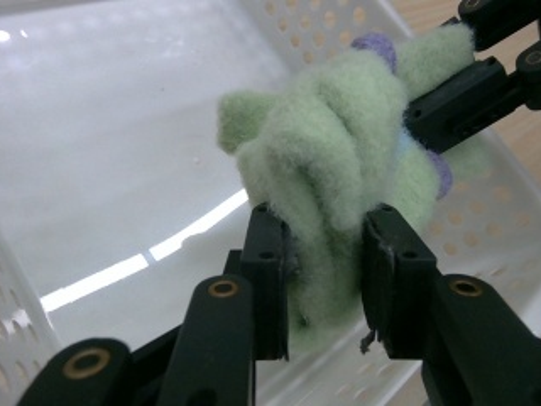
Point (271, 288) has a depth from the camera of 6.9 centimeters.
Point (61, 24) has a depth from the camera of 22.0 centimeters.
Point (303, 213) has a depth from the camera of 8.9 centimeters.
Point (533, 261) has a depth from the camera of 16.3 centimeters.
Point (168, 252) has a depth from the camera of 18.6 centimeters.
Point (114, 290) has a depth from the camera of 17.2 centimeters.
